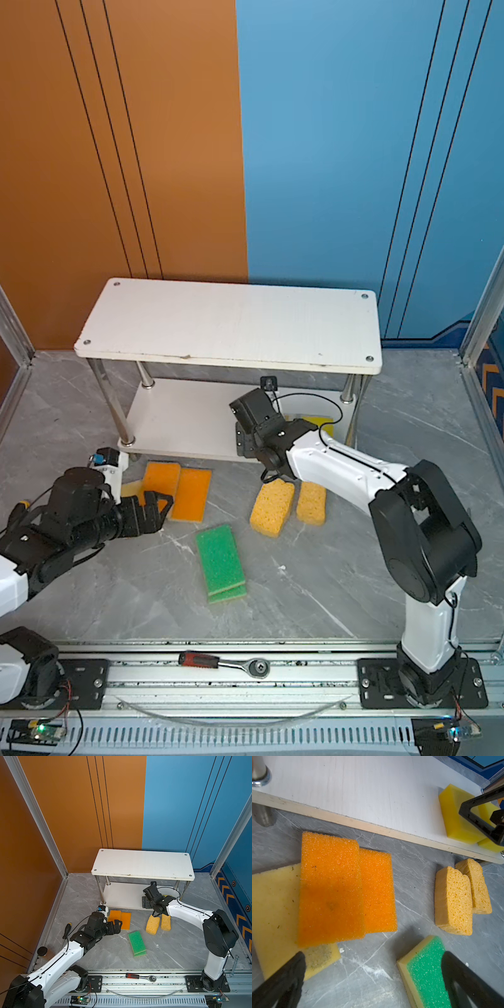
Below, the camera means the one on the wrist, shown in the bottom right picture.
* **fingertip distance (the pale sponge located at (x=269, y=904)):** 12.1 centimetres
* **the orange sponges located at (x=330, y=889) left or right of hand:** left
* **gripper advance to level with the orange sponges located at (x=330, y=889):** 7.5 centimetres
